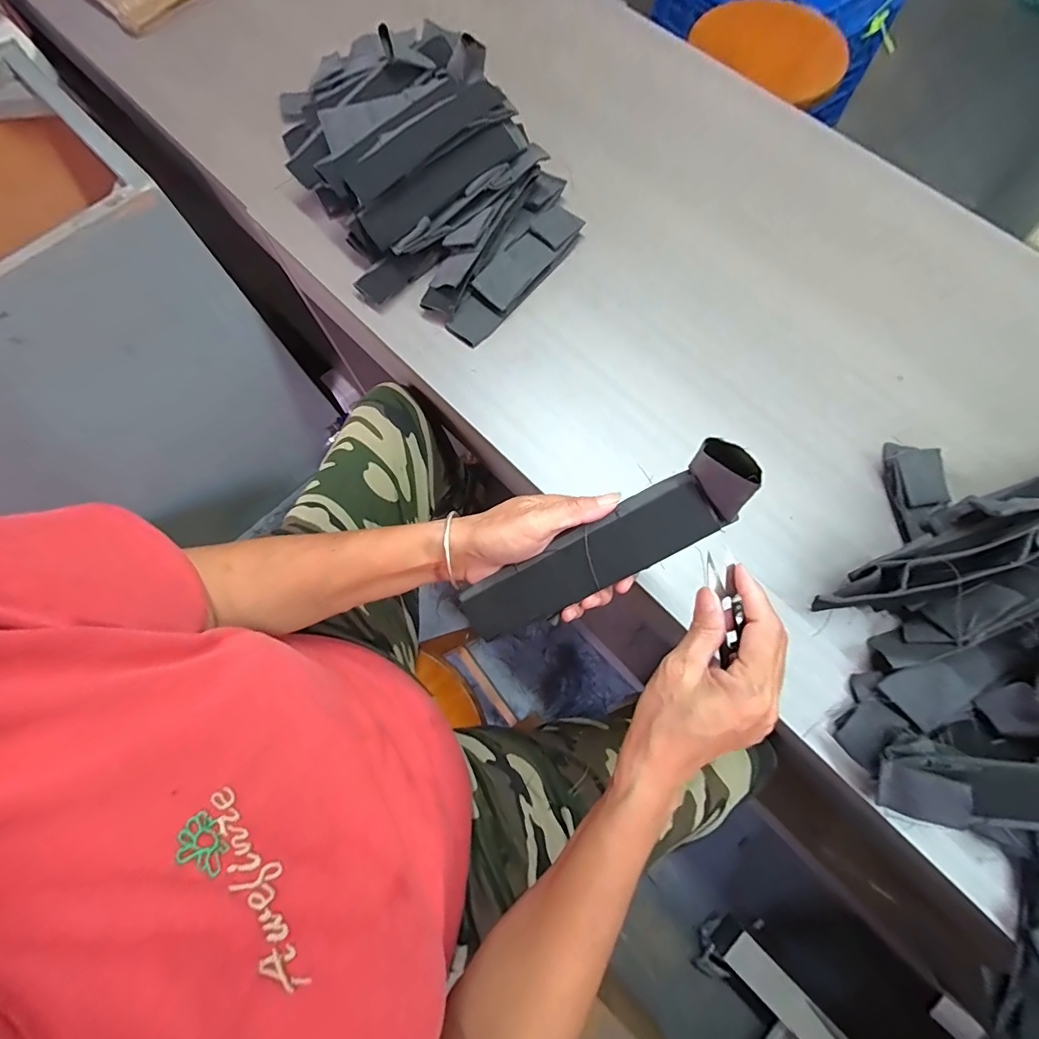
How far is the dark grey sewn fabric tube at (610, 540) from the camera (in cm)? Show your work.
Opposite edges: (475, 632), (754, 459)
True size ≈ 22.4 cm
Size in the image = √((754 − 475)² + (632 − 459)²) = 328 px
Focal length ≈ 480 px
Distance = focal length × true size / size in the image = 480 × 22.4 / 328 = 32.8 cm
